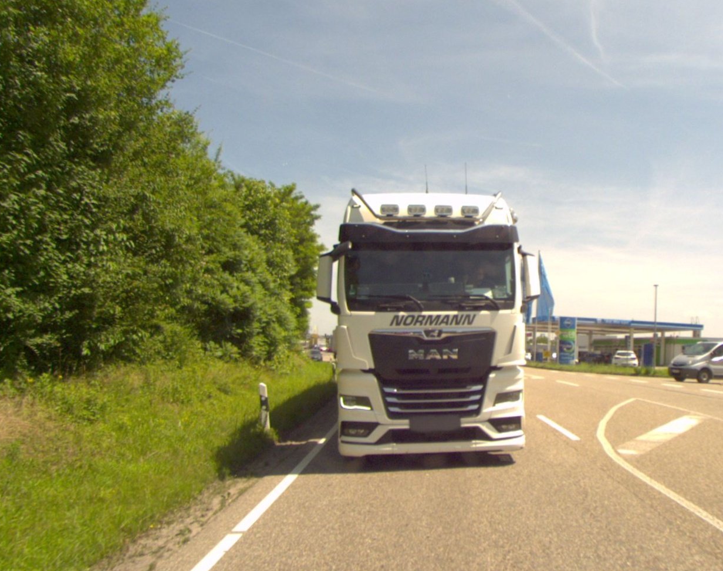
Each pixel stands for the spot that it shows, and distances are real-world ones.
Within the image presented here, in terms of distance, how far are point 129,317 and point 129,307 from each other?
1.07 feet

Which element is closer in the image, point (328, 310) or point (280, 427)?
point (328, 310)

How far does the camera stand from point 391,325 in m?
6.60

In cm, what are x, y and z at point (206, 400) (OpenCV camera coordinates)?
(-388, 306, 1463)

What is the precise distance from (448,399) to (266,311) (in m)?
15.4

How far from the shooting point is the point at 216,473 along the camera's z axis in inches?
278

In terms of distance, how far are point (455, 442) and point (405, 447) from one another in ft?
3.98

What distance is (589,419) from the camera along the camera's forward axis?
10264mm

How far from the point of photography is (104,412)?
9.57 metres

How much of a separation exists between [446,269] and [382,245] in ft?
4.33

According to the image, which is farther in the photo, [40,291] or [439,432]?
[40,291]

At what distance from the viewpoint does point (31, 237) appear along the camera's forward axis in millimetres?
9479

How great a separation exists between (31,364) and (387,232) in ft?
23.5

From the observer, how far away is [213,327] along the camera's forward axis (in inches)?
812

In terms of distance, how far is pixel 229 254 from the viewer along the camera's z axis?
2023 cm

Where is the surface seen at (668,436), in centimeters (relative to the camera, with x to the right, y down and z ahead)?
(510, 247, 789)

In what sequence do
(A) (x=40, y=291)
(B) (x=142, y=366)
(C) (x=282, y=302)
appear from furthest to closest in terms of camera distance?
(C) (x=282, y=302), (B) (x=142, y=366), (A) (x=40, y=291)

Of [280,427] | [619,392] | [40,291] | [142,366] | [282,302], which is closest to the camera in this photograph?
[40,291]

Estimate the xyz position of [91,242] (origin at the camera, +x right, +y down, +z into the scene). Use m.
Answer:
(-4.49, -0.68, 10.40)

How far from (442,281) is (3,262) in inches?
257

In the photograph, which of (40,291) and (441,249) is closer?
(441,249)

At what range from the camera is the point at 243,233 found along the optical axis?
2143 centimetres

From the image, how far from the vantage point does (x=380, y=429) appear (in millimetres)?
6439
